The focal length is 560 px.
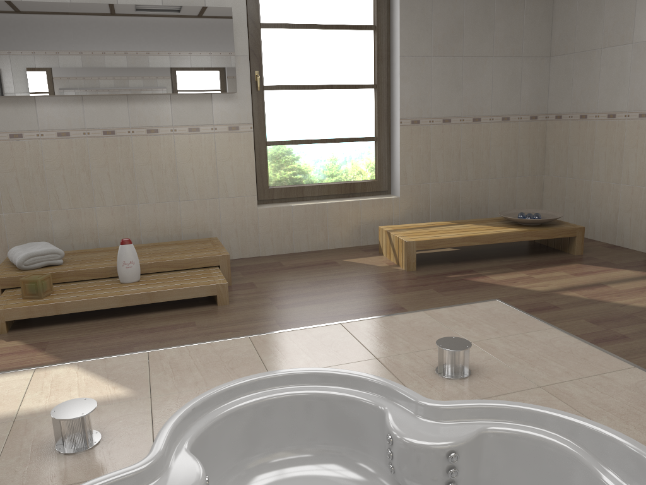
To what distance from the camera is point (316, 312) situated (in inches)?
127

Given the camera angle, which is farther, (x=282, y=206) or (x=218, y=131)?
(x=282, y=206)

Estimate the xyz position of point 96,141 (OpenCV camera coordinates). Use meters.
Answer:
(-1.64, -0.73, 4.04)

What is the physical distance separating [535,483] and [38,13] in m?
3.95

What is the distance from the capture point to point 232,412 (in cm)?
227

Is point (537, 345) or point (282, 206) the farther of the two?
point (282, 206)

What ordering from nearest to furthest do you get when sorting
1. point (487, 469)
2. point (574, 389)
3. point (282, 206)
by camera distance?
point (487, 469) < point (574, 389) < point (282, 206)

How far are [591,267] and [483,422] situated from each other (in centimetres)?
232

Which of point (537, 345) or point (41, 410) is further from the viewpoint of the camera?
point (537, 345)

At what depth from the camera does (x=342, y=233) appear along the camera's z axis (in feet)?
15.7

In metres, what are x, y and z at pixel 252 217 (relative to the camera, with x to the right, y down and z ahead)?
(-0.57, -0.20, 4.51)

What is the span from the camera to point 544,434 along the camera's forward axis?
2018 millimetres

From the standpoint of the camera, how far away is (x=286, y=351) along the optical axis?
8.82 feet

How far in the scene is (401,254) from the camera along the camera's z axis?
410 centimetres

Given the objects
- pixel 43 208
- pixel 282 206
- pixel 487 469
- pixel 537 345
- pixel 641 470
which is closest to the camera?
pixel 641 470

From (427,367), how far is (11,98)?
3.30m

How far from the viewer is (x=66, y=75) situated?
383 cm

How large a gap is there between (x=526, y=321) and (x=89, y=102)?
325 centimetres

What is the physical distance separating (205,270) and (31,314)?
3.44 feet

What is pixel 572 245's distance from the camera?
14.2ft

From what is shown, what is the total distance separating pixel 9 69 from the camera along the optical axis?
3.72 m

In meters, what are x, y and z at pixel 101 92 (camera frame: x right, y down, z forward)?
(-1.55, -1.05, 3.92)

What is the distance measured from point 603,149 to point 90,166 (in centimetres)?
405
